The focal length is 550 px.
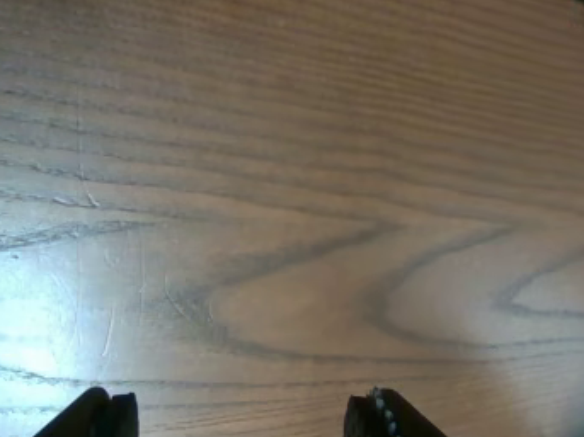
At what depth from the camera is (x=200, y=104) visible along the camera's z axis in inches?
7.57

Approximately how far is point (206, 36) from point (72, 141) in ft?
0.19

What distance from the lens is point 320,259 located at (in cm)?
24.8

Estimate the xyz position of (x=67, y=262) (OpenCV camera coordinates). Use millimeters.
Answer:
(-81, 16, 192)

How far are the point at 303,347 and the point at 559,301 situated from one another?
0.18m

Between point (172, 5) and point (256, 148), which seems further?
point (256, 148)

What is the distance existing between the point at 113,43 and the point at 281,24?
0.195 ft

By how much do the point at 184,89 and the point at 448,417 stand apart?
27.0cm

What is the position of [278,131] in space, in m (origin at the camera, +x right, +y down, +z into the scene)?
(-0.006, -0.033, 0.212)

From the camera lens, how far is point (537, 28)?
25.4 centimetres

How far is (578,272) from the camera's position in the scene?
351 mm

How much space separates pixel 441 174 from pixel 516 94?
5.0 centimetres

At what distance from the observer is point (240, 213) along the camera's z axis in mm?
218

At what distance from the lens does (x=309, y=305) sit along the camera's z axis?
25.6 cm

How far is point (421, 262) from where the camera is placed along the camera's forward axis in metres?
0.28

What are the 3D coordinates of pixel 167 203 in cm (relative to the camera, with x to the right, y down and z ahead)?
(-4.6, -0.6, 20.1)

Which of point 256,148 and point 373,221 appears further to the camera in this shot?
point 373,221

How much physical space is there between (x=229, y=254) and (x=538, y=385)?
27.0cm

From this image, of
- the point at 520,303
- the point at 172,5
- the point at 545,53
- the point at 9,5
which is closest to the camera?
the point at 9,5

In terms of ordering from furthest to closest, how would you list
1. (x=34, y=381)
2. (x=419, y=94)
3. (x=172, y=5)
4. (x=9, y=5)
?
1. (x=419, y=94)
2. (x=34, y=381)
3. (x=172, y=5)
4. (x=9, y=5)

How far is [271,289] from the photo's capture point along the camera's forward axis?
242 millimetres

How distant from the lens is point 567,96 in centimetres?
28.1

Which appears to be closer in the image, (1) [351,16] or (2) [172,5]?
(2) [172,5]
